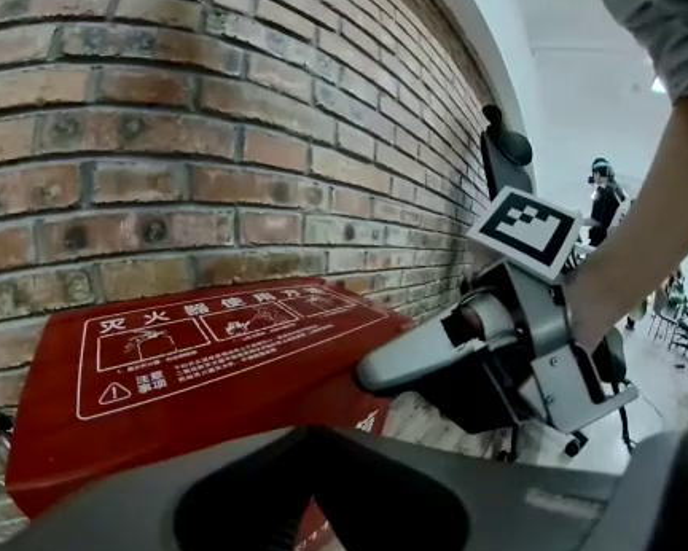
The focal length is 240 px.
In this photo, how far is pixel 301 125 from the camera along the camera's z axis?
363 mm

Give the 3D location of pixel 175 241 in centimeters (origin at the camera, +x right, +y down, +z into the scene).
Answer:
(-20.9, -5.0, 25.9)

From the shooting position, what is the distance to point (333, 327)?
0.730 feet

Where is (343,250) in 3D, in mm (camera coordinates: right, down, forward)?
(-1, -51, 495)

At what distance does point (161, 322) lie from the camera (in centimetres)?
16.6

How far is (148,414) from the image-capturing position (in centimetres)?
8.4

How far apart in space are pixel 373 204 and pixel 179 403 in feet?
1.694

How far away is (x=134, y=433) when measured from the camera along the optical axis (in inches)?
2.78

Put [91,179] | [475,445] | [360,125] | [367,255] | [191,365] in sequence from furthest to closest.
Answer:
[475,445], [367,255], [360,125], [91,179], [191,365]

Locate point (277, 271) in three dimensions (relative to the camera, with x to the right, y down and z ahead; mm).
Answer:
(-108, -8, 386)

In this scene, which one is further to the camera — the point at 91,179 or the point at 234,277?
the point at 234,277

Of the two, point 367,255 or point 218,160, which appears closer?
point 218,160

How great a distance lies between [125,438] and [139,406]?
2.1 centimetres

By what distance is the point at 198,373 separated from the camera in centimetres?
12.3

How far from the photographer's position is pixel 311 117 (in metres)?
0.373

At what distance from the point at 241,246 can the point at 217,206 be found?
0.067 m

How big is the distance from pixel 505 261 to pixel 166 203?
0.339 metres

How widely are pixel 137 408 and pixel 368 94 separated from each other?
60.7 centimetres

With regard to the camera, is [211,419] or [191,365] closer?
[211,419]

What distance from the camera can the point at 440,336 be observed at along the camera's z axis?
0.152m

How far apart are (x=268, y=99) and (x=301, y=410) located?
401 mm

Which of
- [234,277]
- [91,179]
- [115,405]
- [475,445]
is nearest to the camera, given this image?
[115,405]

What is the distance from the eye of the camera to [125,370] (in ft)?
0.342
